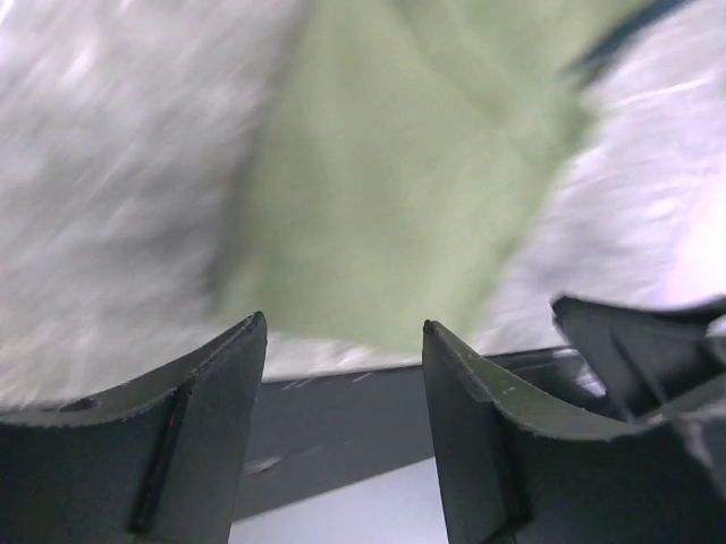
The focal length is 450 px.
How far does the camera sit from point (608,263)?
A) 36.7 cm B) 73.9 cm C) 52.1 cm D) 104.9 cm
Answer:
C
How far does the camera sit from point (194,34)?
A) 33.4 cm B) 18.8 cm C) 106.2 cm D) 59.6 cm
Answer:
B
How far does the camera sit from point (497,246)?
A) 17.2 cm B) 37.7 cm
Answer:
B
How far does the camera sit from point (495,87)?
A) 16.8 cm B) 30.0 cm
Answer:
B
